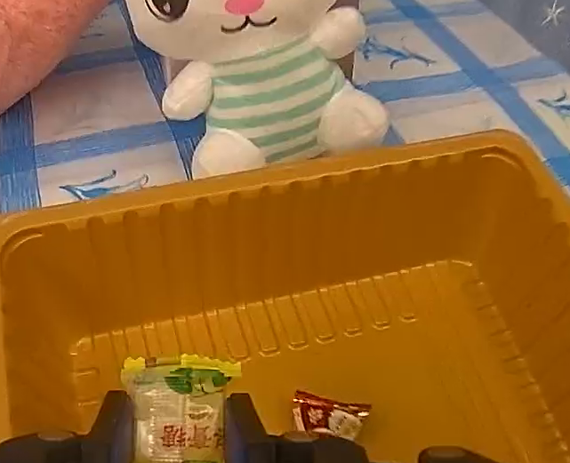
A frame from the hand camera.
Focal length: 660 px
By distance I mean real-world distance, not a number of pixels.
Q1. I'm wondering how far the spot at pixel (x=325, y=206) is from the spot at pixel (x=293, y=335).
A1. 64 millimetres

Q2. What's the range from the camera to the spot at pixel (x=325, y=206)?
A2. 310 millimetres

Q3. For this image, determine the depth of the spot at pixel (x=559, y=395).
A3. 296 millimetres

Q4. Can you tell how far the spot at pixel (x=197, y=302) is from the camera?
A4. 317 millimetres

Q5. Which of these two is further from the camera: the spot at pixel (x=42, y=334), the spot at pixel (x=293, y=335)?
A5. The spot at pixel (x=293, y=335)

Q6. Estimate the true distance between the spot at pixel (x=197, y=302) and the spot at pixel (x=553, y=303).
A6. 174 millimetres

